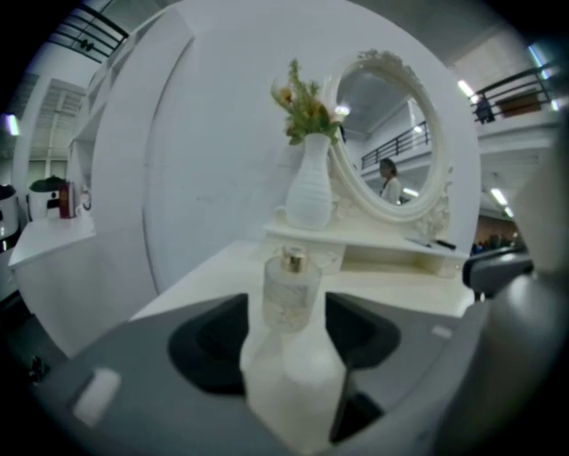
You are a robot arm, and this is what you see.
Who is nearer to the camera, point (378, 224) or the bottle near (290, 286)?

The bottle near (290, 286).

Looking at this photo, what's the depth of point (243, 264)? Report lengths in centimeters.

Approximately 28.1 cm.

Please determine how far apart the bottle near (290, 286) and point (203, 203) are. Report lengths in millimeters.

Approximately 446 mm.

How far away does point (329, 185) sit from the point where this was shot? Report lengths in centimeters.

Approximately 26.5 cm.

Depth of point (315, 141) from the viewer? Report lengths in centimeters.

Approximately 24.4 cm.

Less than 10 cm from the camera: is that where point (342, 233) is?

No.

